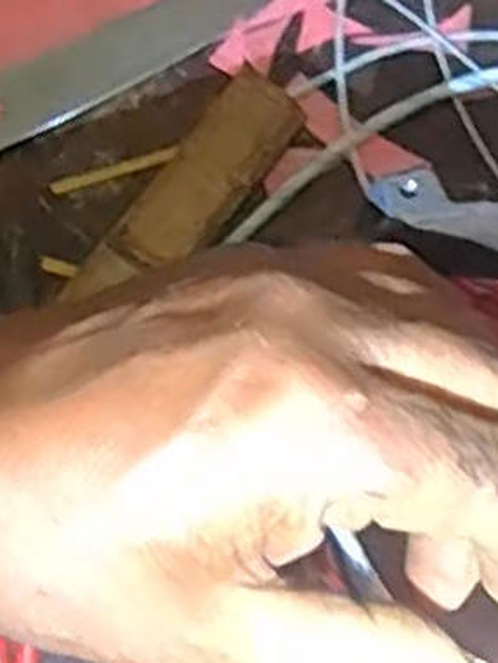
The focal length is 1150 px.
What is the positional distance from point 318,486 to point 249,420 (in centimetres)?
1.7

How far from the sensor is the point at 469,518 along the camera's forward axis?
21.7cm

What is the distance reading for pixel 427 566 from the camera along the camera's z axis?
26.1 cm

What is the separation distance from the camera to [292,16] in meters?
0.488

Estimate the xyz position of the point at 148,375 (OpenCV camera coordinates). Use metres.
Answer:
(-0.019, 0.008, 0.211)

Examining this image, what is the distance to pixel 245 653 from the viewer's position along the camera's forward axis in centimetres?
22.5

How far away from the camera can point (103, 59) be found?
0.471m

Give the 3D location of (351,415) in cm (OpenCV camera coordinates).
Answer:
(1.8, 1.5, 20.4)

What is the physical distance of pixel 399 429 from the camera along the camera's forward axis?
208 millimetres

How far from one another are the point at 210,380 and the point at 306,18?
0.316 metres

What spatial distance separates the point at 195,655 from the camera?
22.2 cm

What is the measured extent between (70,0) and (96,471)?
1.046 feet

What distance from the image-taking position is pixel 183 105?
47.5 centimetres

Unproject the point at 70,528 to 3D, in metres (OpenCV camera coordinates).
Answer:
(-0.032, 0.036, 0.208)

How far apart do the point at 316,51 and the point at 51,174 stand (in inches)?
4.80

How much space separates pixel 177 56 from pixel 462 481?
30.8cm

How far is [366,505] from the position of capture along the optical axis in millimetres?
209
